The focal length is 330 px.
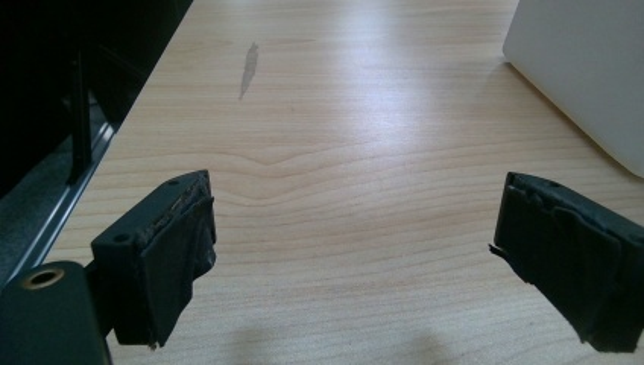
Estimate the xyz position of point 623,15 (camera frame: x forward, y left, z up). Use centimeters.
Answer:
(17.1, -15.6, 8.7)

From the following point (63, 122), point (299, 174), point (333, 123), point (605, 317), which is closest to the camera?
point (605, 317)

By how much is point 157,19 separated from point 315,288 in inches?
47.91

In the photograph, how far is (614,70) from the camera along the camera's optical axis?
177mm

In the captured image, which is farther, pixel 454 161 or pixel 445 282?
pixel 454 161

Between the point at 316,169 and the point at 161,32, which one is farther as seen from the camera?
the point at 161,32

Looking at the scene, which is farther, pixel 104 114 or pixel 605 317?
pixel 104 114

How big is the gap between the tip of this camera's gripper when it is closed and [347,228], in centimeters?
3.7

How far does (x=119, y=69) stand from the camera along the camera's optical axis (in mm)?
1070

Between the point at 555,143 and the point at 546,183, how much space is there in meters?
0.140

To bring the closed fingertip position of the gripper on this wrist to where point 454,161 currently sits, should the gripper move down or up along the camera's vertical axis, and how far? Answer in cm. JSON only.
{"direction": "up", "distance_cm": 1.9}

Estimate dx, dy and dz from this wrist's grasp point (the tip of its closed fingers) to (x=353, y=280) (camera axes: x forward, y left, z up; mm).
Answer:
(17, -3, -31)

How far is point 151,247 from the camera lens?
0.216 feet

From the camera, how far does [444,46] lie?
288 mm

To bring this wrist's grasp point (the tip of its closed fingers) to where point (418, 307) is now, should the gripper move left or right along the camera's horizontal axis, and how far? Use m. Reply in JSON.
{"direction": "right", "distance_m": 0.026}

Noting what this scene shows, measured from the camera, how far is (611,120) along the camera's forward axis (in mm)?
181

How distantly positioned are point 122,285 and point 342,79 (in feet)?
0.691

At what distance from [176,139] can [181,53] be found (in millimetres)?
117

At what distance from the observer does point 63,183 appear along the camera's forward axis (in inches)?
39.94

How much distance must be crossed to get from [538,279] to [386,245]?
0.065m

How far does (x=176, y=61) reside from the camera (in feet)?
0.851

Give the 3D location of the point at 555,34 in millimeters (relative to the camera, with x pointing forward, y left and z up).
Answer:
(213, -151, 97)

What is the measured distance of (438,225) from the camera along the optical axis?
0.150 m

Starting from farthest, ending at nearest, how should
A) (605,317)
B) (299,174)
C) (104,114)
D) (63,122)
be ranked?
(104,114), (63,122), (299,174), (605,317)

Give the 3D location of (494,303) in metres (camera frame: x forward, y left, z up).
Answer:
(0.125, -0.065, -0.046)

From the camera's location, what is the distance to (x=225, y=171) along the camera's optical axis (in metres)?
0.173

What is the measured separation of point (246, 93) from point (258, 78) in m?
0.022
